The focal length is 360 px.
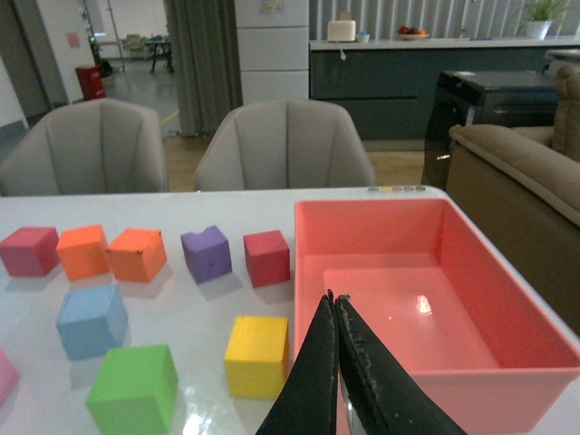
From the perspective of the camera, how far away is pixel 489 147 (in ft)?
4.61

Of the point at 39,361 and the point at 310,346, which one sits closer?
the point at 310,346

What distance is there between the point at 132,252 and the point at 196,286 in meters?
0.11

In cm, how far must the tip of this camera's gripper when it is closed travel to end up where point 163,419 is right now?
32.7

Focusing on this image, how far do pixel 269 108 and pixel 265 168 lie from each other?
0.17 metres

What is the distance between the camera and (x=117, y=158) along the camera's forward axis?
103.5cm

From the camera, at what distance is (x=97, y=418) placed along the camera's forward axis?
1.089 ft

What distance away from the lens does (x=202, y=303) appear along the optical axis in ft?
1.73

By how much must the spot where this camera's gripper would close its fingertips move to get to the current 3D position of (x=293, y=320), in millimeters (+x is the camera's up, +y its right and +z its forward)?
(-112, -4, 393)

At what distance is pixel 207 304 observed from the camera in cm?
52.4

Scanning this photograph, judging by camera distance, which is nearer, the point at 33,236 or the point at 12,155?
the point at 33,236

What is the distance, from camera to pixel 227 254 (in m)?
0.56

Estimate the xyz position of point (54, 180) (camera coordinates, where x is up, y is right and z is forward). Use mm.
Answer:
(121, -695, 1055)

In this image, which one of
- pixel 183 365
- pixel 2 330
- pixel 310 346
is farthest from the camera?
pixel 2 330

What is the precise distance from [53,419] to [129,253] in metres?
0.23

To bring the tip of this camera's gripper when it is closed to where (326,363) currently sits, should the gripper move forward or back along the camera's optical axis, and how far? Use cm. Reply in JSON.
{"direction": "back", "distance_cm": 2.8}

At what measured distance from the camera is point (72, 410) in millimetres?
386

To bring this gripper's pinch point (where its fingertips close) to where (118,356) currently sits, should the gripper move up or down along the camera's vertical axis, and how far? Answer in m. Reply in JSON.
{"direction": "down", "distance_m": 0.114}

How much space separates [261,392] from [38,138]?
3.331ft

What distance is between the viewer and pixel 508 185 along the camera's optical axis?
50.31 inches

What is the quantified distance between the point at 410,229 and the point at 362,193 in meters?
0.26

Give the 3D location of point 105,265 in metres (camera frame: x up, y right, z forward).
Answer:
(-0.070, -0.300, 0.583)

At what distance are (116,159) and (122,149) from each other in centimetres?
3.7

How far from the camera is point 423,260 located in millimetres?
594

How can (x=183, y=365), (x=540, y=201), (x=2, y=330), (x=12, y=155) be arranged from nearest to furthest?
(x=183, y=365)
(x=2, y=330)
(x=12, y=155)
(x=540, y=201)

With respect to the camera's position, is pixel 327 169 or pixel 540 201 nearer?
pixel 327 169

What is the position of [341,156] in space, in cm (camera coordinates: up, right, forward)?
(17.8, 13.8, 98.3)
